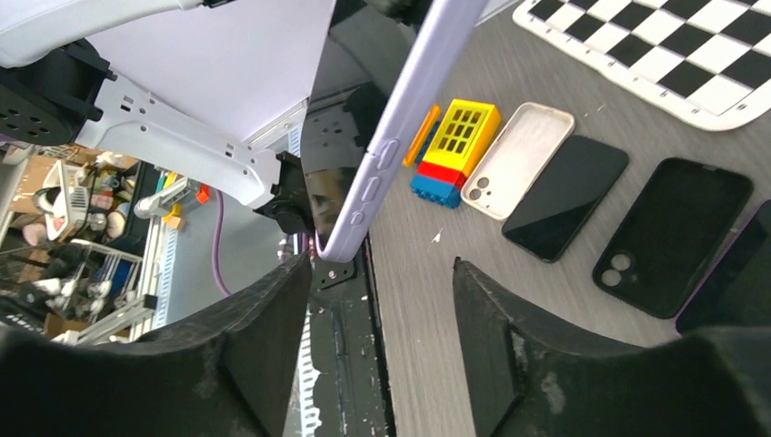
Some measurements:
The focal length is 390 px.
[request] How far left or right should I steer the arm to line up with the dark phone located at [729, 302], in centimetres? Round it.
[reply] right: 29 cm
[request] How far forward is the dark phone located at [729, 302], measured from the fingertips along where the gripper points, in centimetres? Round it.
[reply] approximately 7 cm
